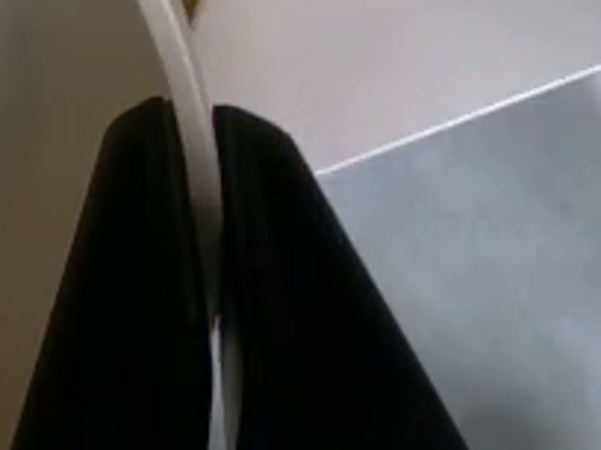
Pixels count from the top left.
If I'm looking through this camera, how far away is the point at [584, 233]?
25.9 inches

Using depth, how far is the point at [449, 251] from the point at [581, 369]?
4.4 inches

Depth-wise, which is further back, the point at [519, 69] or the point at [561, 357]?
the point at [561, 357]

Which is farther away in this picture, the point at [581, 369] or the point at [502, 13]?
the point at [581, 369]

